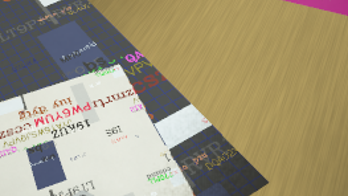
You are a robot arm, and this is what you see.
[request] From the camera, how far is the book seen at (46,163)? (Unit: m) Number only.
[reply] 0.223
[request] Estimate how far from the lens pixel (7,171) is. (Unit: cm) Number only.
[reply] 21.8
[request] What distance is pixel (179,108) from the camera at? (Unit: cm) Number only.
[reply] 27.7
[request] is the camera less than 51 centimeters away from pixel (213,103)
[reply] yes
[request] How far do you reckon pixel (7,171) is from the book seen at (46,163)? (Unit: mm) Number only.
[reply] 23
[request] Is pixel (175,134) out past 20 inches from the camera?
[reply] no
